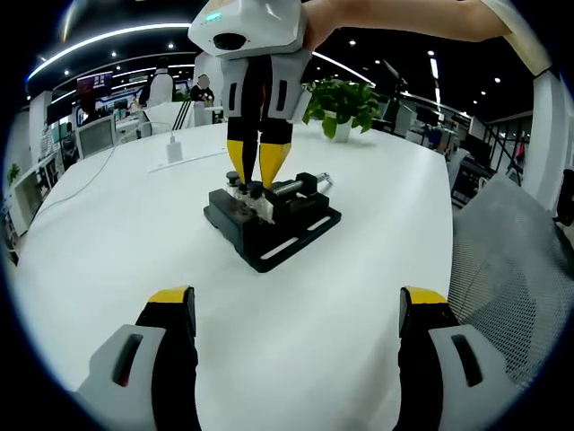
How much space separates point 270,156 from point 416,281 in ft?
0.688

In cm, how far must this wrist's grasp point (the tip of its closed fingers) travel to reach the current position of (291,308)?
4.2

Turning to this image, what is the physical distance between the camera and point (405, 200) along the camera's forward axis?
35.8 cm

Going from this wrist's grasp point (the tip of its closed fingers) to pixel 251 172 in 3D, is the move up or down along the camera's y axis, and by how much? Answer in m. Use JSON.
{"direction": "up", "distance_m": 0.095}

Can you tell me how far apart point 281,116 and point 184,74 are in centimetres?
660.5

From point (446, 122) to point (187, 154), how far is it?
5.838 m

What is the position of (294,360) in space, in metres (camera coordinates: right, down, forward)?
(0.001, 0.111, 0.107)

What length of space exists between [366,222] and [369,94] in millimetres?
644

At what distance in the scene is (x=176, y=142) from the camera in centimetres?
38.4

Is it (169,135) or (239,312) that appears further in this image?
(169,135)

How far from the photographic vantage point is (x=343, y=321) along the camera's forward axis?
139mm

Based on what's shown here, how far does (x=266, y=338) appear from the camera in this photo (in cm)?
12.1

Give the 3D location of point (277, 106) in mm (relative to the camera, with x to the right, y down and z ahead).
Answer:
(-13, -83, 137)

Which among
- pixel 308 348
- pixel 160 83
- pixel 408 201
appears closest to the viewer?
pixel 308 348

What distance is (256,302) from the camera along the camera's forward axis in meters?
0.149

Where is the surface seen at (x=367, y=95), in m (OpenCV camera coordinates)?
(0.301, -0.465, 0.635)

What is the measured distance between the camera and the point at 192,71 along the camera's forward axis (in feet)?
13.352

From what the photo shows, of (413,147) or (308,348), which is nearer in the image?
(308,348)

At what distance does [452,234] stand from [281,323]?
0.341m

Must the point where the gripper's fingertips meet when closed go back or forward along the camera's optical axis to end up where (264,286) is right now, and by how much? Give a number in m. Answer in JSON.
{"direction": "forward", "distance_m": 0.048}

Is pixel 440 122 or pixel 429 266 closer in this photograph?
pixel 429 266

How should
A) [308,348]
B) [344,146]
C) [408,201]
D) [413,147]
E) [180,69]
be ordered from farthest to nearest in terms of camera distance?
[180,69] → [413,147] → [344,146] → [408,201] → [308,348]

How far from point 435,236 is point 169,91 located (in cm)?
262.5

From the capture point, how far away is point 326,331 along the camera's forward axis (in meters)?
0.130

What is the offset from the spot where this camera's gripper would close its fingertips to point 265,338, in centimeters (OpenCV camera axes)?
(-2.6, 4.1, 0.5)

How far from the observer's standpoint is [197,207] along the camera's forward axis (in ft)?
0.850

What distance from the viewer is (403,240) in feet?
0.794
